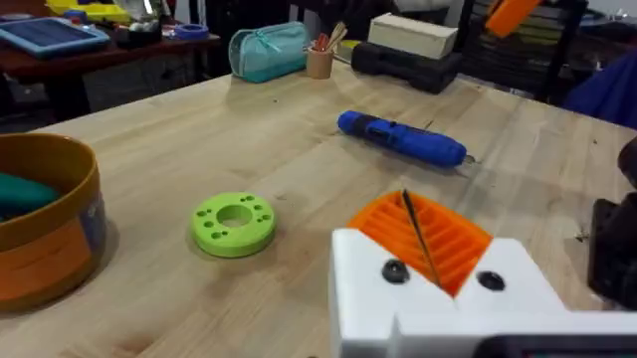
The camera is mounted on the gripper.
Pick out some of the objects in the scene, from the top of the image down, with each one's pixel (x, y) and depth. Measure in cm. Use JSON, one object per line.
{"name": "blue tape roll", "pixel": [82, 15], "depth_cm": 107.5}
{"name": "blue tablet", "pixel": [42, 38], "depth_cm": 92.1}
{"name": "white cardboard box", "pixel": [432, 41], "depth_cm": 83.8}
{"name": "teal pencil case", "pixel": [268, 53], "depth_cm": 76.0}
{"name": "small brown cup", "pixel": [318, 64], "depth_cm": 80.9}
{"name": "black plastic case", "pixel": [424, 74], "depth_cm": 82.2}
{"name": "blue electric screwdriver", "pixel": [436, 149], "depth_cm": 53.7}
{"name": "green plastic disc", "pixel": [226, 225], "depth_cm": 40.2}
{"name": "orange round container", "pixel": [46, 253], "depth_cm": 27.2}

